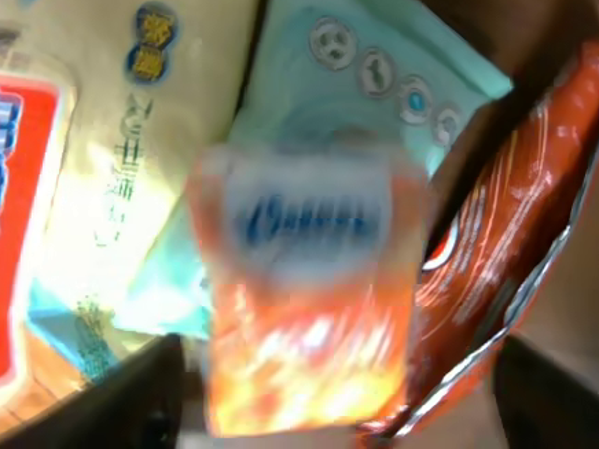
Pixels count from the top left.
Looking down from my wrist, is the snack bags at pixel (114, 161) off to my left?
yep
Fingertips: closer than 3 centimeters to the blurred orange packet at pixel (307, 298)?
yep
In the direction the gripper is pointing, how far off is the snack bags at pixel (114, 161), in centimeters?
3.4 centimeters
